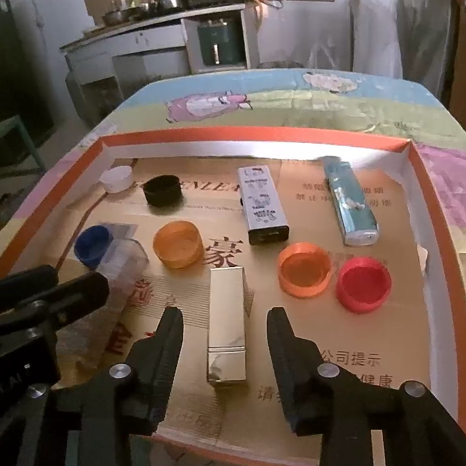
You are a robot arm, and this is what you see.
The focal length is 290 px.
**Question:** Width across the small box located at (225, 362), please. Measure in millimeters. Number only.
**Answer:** 17

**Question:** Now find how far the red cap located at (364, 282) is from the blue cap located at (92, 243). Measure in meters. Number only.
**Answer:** 0.172

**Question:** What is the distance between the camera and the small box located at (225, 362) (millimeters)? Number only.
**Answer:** 121

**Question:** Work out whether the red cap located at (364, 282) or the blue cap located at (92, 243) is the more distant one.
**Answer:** blue cap

